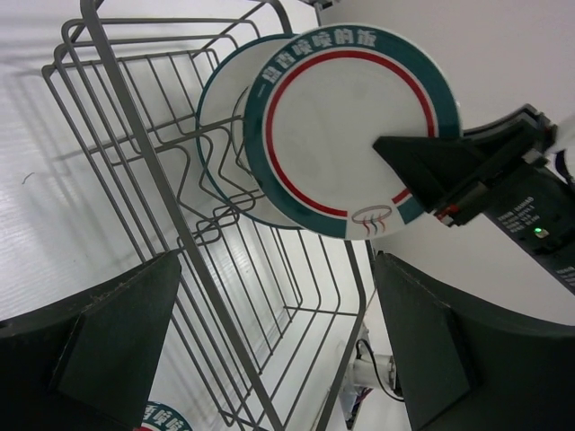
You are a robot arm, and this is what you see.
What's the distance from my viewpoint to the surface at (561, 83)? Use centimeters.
77.6 cm
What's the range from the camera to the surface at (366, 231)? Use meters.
0.351 m
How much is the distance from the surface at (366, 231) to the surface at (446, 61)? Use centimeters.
74.0 cm
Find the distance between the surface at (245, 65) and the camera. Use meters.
0.347 m
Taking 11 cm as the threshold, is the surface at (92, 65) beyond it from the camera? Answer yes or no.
yes
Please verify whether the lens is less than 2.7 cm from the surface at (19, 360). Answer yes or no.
no
